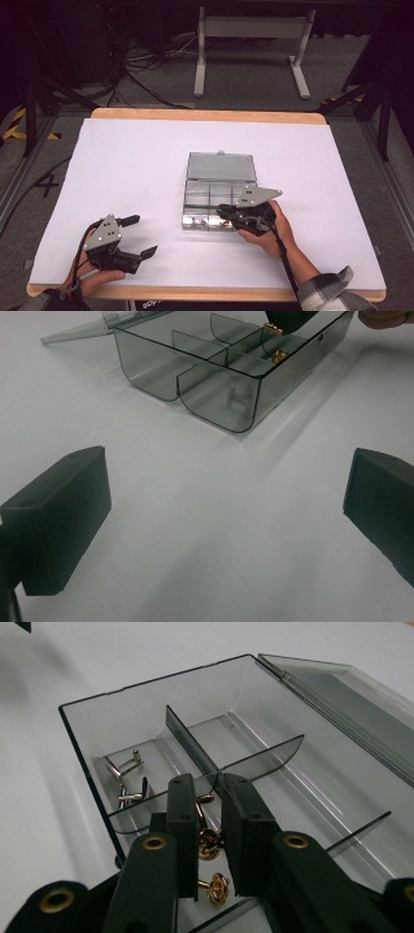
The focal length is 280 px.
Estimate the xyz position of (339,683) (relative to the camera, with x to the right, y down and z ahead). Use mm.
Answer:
(114, -81, 253)

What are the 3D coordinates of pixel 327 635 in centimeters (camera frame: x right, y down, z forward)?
(12.8, -15.1, 31.0)

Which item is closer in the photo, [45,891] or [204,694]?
[45,891]

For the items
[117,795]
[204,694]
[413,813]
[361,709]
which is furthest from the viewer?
[361,709]

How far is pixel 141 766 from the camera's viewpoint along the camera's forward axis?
17.4cm

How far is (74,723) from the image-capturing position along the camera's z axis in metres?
0.146

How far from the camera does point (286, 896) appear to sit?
0.064 meters

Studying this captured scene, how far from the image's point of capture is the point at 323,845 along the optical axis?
6.00 inches

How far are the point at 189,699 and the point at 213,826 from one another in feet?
0.273

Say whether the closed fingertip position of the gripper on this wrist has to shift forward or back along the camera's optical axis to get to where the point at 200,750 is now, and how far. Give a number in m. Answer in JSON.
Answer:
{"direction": "forward", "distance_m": 0.042}

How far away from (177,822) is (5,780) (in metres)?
0.144

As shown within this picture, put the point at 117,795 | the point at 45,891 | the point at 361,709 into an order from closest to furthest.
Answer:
the point at 45,891 → the point at 117,795 → the point at 361,709

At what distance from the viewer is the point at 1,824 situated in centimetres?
14.3

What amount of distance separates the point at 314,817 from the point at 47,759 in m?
0.167

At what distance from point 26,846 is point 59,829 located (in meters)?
0.017

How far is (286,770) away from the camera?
0.181 metres

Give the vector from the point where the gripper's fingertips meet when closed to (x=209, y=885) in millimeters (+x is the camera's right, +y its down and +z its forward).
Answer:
(2, 42, 15)

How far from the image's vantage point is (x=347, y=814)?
6.44 inches

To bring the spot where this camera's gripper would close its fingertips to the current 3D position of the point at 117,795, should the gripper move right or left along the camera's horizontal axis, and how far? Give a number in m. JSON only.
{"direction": "left", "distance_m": 0.051}

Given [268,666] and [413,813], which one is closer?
[413,813]

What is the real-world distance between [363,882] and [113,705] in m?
0.157

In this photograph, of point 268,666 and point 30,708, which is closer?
point 268,666

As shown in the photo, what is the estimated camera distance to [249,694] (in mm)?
199

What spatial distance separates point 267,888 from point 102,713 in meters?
0.124

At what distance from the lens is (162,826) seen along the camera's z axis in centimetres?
8.5

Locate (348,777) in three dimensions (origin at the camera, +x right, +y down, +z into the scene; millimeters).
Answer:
(75, 0, 156)

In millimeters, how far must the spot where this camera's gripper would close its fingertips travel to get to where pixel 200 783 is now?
25
